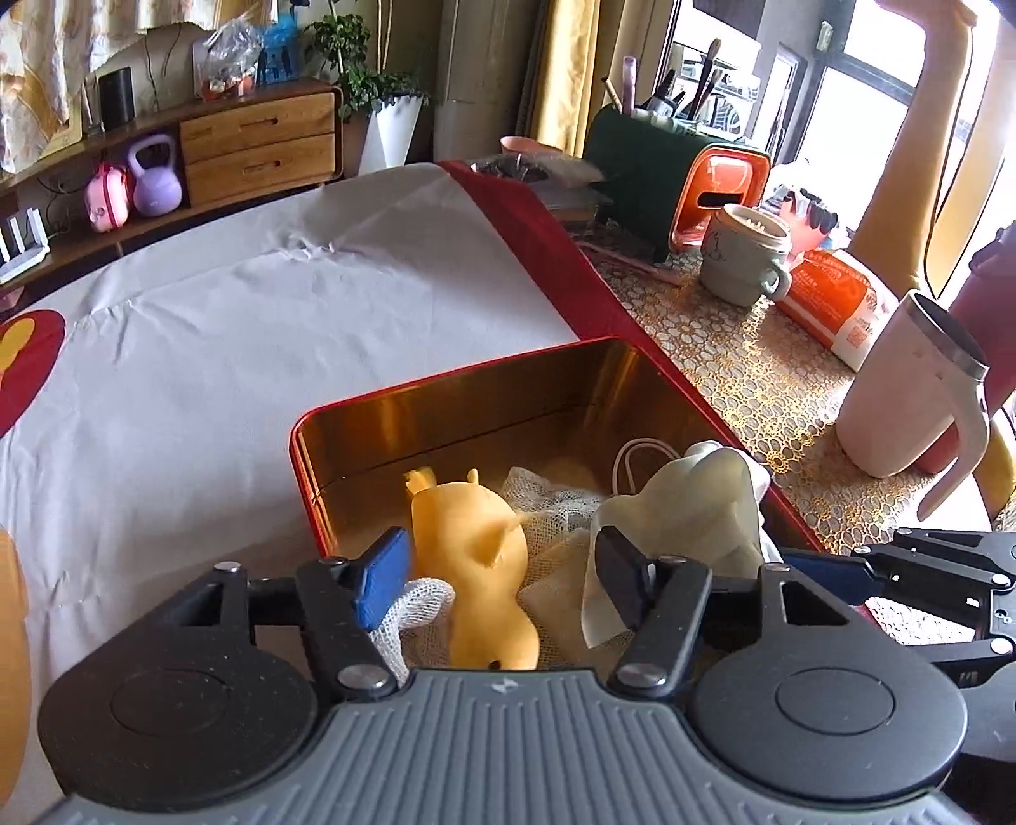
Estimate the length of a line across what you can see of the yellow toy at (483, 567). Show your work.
True span: about 3.9 cm
Edge pixels: (417, 576), (527, 562)
Span in the image = sqrt((527 - 417)^2 + (576 - 562)^2) = 111 px
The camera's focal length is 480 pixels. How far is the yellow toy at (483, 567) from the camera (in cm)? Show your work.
Depth = focal length * true span / span in the image = 480 * 3.9 / 111 = 16.9 cm
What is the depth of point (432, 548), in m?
0.164
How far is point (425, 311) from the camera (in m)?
0.337
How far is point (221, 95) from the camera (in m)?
1.007
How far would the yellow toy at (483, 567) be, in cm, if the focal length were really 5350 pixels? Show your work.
Depth = focal length * true span / span in the image = 5350 * 3.9 / 111 = 188.0 cm
